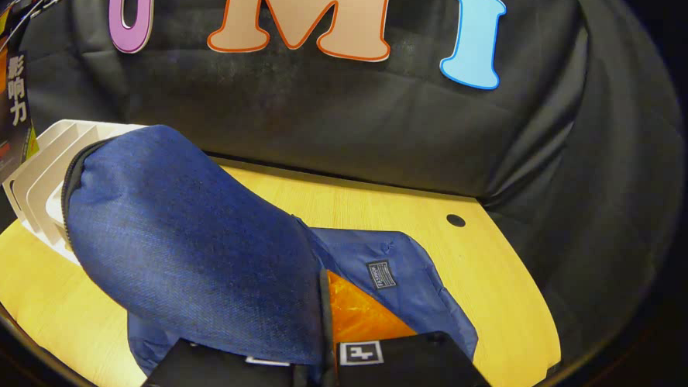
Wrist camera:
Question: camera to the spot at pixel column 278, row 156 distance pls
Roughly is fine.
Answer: 57 cm

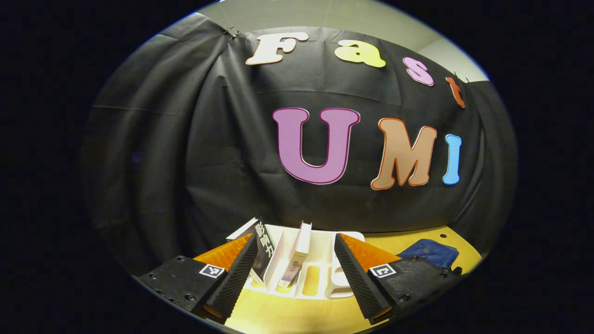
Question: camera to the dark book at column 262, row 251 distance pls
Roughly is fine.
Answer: 37 cm

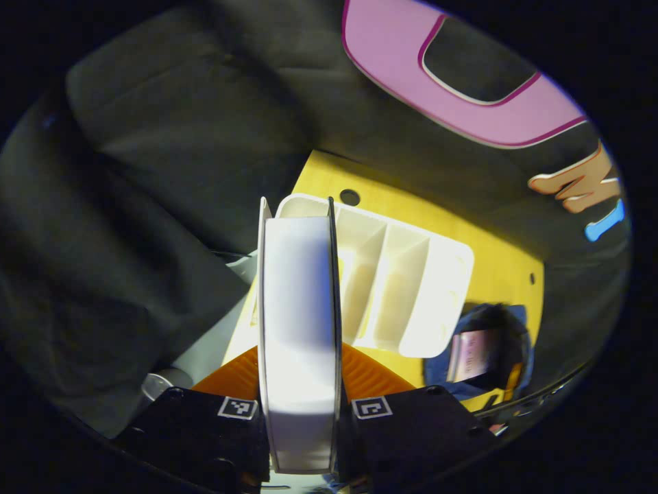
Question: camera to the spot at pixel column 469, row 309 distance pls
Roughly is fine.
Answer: 53 cm

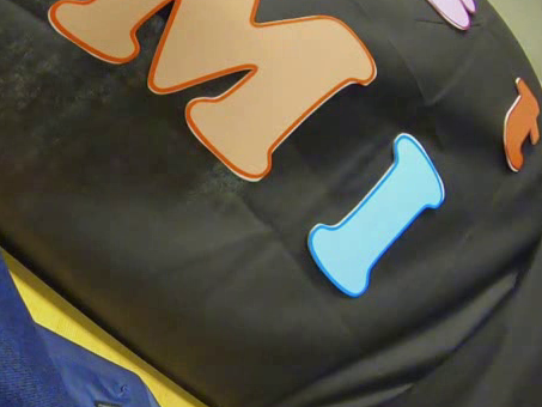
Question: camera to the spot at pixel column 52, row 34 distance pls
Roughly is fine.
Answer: 38 cm

